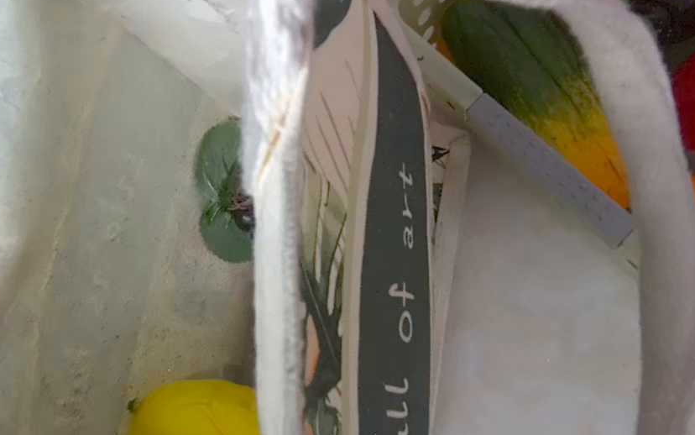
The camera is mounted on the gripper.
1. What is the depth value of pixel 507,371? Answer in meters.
0.301
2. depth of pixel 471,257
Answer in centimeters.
31.8
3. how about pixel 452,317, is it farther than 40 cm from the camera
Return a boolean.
false
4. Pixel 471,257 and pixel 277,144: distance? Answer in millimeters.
257
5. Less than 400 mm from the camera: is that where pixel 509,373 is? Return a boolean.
true
